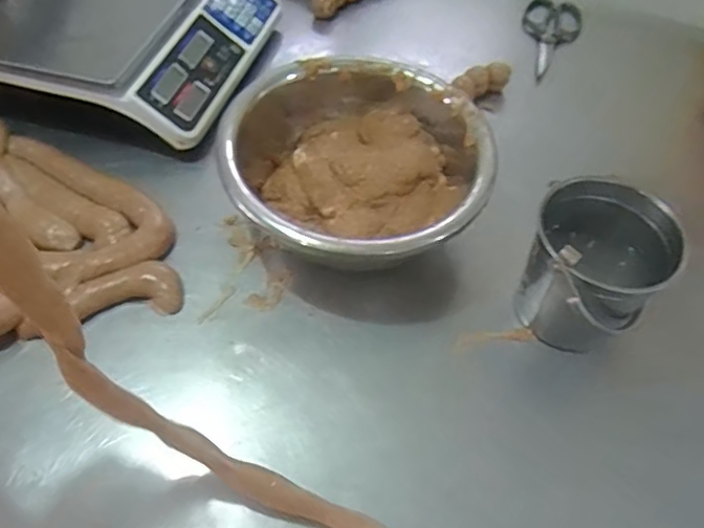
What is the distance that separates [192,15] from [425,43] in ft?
1.214

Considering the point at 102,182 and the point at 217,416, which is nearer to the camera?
the point at 217,416

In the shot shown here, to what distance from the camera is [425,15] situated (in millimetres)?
982

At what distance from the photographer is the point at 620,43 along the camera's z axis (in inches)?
38.43

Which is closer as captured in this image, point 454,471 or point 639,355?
point 454,471

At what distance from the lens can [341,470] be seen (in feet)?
1.785

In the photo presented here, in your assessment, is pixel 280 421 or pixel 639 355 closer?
pixel 280 421

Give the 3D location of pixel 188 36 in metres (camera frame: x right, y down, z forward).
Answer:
(-0.214, -0.297, 0.783)

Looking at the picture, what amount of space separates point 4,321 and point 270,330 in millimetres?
259

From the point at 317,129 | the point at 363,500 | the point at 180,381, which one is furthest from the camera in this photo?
the point at 317,129

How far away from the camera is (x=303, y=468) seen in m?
0.541

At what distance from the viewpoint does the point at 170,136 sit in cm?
72.8

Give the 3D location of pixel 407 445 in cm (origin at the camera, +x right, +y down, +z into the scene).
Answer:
(5.2, 17.1, 56.5)

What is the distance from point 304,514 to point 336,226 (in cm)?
29.8

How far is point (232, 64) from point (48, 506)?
1.882ft

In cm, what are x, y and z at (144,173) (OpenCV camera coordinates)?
(-26.1, -11.4, 75.5)

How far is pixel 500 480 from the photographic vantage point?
0.558 meters

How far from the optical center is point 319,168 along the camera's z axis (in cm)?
69.0

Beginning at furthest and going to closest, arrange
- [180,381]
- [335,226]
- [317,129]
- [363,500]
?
[317,129] → [335,226] → [180,381] → [363,500]

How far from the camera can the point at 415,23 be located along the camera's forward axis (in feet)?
3.216

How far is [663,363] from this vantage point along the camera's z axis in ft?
2.048

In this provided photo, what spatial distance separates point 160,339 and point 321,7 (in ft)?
1.901

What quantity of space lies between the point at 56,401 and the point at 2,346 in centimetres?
8.8
